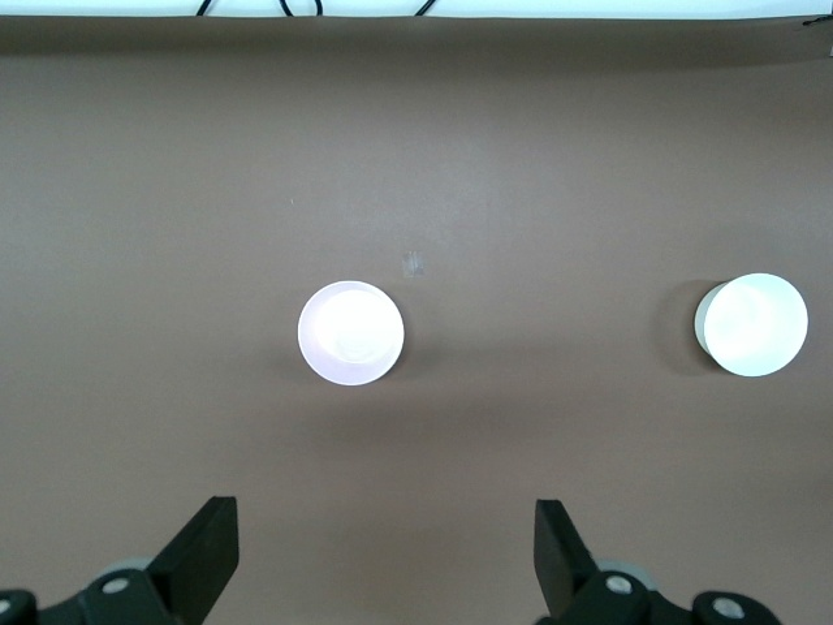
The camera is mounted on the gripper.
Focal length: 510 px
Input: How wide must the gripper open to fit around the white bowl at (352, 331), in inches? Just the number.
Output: 4.8
